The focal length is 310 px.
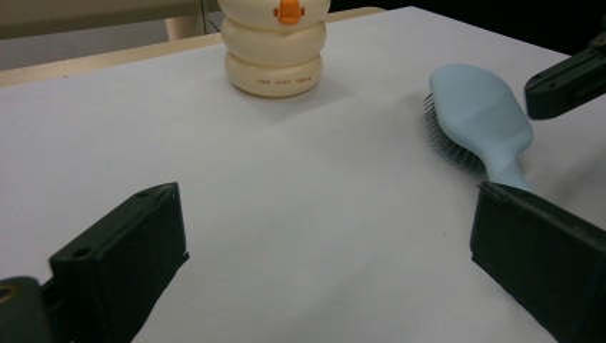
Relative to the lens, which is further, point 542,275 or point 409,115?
point 409,115

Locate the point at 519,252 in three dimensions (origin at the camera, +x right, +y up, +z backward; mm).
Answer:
(53, -20, -75)

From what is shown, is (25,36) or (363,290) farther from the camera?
(25,36)

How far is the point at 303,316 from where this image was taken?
158 mm

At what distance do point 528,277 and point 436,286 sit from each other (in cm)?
11.2

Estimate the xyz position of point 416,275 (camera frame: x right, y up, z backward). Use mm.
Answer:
(66, -60, -180)

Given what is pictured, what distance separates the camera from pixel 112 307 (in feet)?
0.20

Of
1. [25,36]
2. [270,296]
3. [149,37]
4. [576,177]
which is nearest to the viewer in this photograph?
[270,296]

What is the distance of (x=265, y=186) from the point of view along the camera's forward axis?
0.23 metres

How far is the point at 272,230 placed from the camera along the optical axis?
0.644ft

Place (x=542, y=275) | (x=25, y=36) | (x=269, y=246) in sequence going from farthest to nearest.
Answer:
(x=25, y=36)
(x=269, y=246)
(x=542, y=275)

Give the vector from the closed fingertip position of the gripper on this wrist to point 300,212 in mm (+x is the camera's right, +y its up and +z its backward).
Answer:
(-11, -20, -96)

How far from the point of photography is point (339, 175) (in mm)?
239

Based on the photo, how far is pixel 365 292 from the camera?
170mm

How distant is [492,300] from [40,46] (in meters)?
1.72

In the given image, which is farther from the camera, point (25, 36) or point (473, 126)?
point (25, 36)

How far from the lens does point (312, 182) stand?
0.23 meters

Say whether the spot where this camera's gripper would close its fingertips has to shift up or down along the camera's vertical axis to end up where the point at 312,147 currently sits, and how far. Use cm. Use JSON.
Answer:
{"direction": "up", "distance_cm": 2.8}

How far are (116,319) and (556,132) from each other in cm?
38.1

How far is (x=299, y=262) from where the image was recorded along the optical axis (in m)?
0.18

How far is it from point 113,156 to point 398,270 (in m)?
0.22

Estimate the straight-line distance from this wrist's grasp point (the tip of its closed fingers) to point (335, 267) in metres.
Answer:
0.08

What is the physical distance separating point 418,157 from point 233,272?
17.4 cm

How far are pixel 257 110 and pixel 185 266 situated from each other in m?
0.17

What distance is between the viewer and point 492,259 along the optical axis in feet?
0.28

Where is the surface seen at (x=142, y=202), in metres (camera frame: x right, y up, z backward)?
(-0.042, -0.008, -0.080)

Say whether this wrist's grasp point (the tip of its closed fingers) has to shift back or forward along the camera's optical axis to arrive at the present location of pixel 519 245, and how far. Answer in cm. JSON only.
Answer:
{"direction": "back", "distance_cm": 3.9}
